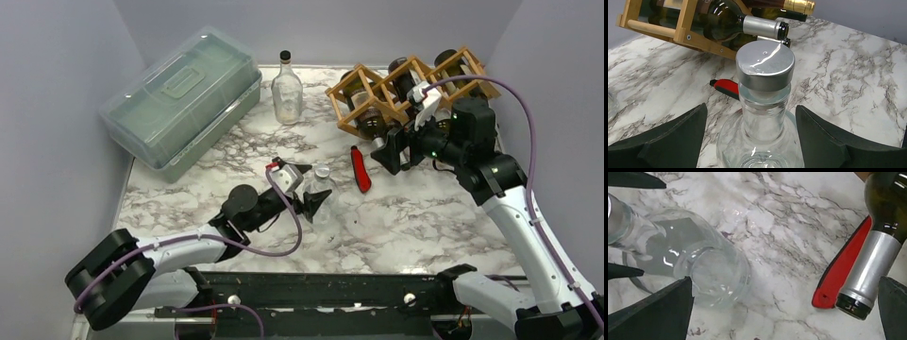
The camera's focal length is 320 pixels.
(1) How far do the fingertips need to slide left or right to match up with the wine bottle @ <899, 211>?
Solution: Right 87 mm.
(2) Would moving the gripper 50 mm in its pointing direction leave it still before the wine bottle @ <899, 211>?
Solution: Yes.
